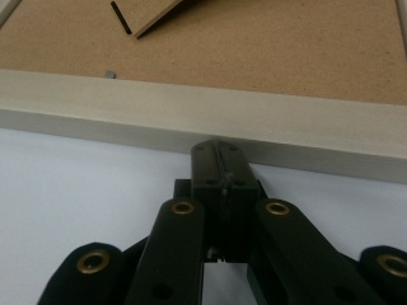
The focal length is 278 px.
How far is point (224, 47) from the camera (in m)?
0.179
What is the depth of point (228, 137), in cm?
11.5
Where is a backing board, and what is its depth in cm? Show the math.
Pixel: (248, 45)
Opposite edges: (11, 17), (405, 53)
Apparent span = sqrt((405 - 11)^2 + (53 - 17)^2) = 396 px
Actual span: about 27.2 cm
Distance = focal length * actual span / apparent span = 278 * 27.2 / 396 = 19.1 cm
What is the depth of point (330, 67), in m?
0.162
